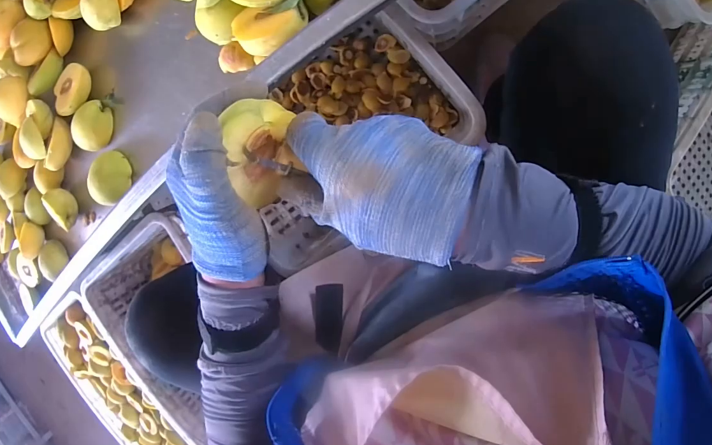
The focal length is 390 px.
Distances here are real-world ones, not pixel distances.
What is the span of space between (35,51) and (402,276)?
1.825 feet

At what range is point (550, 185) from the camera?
0.22m

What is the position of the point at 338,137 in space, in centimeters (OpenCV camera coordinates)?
(-1.0, -4.7, 21.4)

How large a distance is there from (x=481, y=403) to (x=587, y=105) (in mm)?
215

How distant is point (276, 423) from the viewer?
0.785 feet

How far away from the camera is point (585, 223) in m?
0.21

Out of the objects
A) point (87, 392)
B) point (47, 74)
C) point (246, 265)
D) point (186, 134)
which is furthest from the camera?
point (87, 392)

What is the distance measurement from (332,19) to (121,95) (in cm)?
30.5

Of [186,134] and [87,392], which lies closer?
[186,134]

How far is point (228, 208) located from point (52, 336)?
103.2 centimetres

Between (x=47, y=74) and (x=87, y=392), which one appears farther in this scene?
(x=87, y=392)

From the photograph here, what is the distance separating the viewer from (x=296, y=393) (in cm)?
29.8

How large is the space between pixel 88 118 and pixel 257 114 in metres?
0.32

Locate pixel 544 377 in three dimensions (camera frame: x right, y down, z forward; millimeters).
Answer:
(104, 86, 186)

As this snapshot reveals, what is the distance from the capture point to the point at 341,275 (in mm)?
464

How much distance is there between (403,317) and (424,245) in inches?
6.76

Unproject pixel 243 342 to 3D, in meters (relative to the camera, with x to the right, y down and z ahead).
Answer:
(-0.086, 0.092, 0.281)

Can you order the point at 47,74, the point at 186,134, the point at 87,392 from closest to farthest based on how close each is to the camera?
1. the point at 186,134
2. the point at 47,74
3. the point at 87,392

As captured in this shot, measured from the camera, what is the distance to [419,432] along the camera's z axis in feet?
0.72

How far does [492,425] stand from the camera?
17.5 cm

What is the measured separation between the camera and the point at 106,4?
329 mm

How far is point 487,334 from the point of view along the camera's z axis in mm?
240
